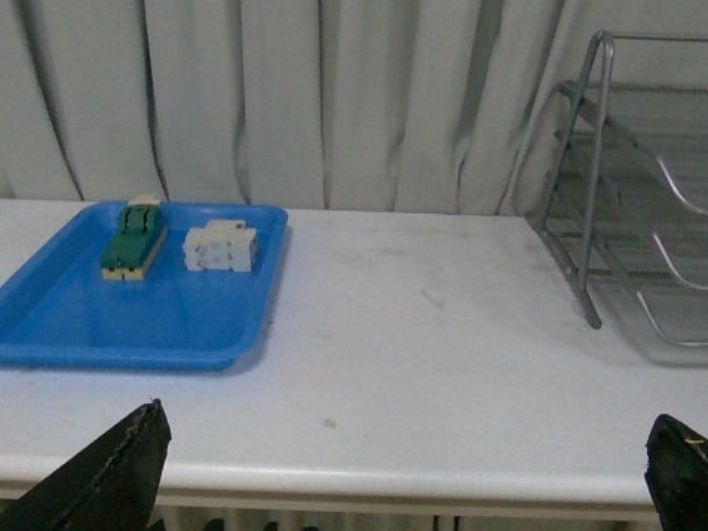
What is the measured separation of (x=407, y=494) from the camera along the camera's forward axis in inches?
16.70

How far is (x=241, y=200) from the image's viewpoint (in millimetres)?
827

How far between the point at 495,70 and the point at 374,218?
0.796 feet

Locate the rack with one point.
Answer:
(701, 203)

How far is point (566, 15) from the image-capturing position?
26.43 inches

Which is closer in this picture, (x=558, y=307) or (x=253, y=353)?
(x=253, y=353)

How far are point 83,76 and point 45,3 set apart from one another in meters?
0.09

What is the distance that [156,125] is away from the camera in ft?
2.54

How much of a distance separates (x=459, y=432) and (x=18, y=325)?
0.43 m

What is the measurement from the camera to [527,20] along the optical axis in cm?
67.7

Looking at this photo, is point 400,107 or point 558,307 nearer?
point 558,307

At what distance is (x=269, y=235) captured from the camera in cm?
73.6

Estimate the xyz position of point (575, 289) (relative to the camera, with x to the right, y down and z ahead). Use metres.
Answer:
(0.245, 0.027, 0.658)

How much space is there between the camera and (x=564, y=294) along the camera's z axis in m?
0.66

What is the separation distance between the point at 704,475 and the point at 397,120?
710 millimetres

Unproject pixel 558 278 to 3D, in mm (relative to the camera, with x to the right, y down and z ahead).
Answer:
(236, 15, 686)

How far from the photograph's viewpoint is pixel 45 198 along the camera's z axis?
2.728ft

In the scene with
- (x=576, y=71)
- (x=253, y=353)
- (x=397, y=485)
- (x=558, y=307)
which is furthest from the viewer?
(x=576, y=71)
